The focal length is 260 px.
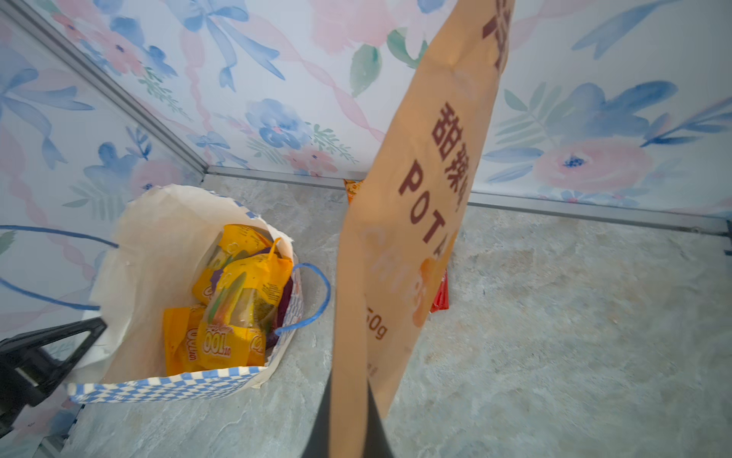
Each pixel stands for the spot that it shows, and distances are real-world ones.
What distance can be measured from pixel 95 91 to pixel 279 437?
0.810 meters

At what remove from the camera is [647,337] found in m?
0.372

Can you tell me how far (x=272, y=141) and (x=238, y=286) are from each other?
1.213ft

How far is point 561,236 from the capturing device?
45.5 cm

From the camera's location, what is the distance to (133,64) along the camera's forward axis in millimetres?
533

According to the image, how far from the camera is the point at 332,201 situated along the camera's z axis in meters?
0.625

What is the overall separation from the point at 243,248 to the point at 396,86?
38.5cm

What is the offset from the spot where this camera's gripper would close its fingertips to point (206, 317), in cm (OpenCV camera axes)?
(-22.5, 7.8, 30.6)

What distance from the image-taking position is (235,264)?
421 millimetres

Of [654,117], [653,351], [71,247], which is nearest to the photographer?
[654,117]

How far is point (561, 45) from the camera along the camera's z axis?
0.303 metres

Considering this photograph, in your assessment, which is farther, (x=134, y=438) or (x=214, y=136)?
(x=214, y=136)

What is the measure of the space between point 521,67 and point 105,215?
0.912 m

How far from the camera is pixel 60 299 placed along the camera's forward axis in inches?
23.01

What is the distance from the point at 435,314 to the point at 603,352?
23.8 cm

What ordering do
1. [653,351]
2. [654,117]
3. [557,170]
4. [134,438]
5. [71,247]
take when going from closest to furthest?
[654,117], [653,351], [557,170], [134,438], [71,247]

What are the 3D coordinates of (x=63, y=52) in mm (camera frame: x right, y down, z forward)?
(-591, -342, 528)

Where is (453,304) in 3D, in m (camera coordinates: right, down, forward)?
(0.187, 0.126, 0.460)

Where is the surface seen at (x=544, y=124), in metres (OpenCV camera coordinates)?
(0.299, -0.150, 0.393)

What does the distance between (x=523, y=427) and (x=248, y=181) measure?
769 millimetres

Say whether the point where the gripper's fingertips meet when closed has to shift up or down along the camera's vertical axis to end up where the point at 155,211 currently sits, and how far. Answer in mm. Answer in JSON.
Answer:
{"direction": "up", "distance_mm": 75}

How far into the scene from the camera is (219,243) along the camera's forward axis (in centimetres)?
54.2

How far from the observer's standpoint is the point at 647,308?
384mm

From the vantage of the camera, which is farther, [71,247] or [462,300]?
[71,247]

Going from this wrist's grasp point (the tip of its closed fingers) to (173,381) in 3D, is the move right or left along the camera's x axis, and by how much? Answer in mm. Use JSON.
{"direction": "left", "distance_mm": 204}

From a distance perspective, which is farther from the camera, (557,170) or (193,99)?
(193,99)

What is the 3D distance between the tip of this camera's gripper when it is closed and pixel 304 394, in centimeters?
44.9
